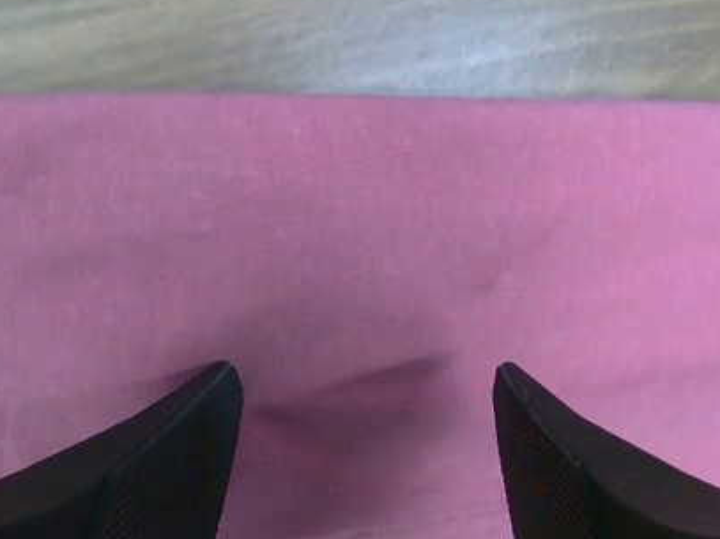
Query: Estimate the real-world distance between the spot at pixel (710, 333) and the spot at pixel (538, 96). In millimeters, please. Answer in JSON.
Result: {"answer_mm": 82}
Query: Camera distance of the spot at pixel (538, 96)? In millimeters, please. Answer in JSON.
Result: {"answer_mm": 163}
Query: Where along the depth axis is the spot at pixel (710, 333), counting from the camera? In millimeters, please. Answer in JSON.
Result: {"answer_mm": 184}
